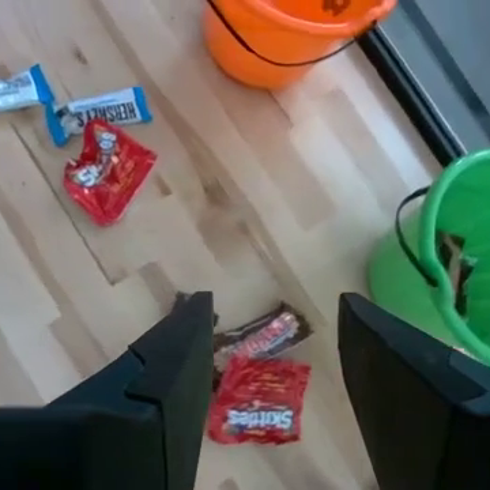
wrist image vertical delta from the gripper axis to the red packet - 196 mm down
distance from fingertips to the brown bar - 263 mm
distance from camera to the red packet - 366 mm
